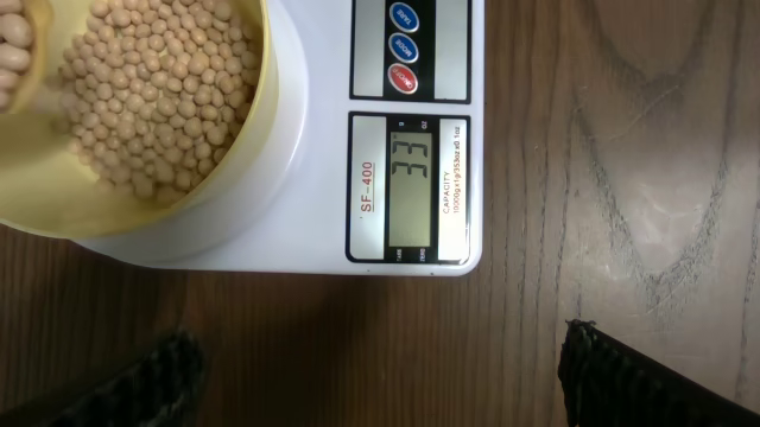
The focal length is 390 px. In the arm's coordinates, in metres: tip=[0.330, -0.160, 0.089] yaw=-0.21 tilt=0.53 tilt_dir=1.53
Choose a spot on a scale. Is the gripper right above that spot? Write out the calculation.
Scale: pixel (354, 201)
Where the gripper would land: (400, 295)
Error right in the image ≈ -0.020 m
Error up in the image ≈ 0.045 m
Image right, in the arm's axes = (cos(yaw), sin(yaw)) = (cos(-0.21), sin(-0.21)) = (0.978, -0.208)
Image up, in the arm's axes = (-sin(yaw), cos(yaw)) = (0.208, 0.978)
Move = error right · image right + error up · image up = -0.020 · (0.978, -0.208) + 0.045 · (0.208, 0.978) = (-0.010, 0.048) m
Target = tip + move = (0.330, -0.160) + (-0.010, 0.048) = (0.320, -0.112) m
Length of the move = √((-0.010)² + 0.048²) = 0.049 m
Lined up (within 0.02 m)? 0.049 ≥ 0.02, so no
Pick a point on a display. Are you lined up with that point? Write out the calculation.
Display: pixel (410, 220)
Where the gripper would land: (400, 295)
Error right in the image ≈ 0.005 m
Error up in the image ≈ 0.036 m
Image right, in the arm's axes = (cos(yaw), sin(yaw)) = (cos(-0.21), sin(-0.21)) = (0.978, -0.208)
Image up, in the arm's axes = (-sin(yaw), cos(yaw)) = (0.208, 0.978)
Move = error right · image right + error up · image up = 0.005 · (0.978, -0.208) + 0.036 · (0.208, 0.978) = (0.012, 0.034) m
Target = tip + move = (0.330, -0.160) + (0.012, 0.034) = (0.342, -0.126) m
Length of the move = √(0.012² + 0.034²) = 0.036 m
Lined up (within 0.02 m)? 0.036 ≥ 0.02, so no
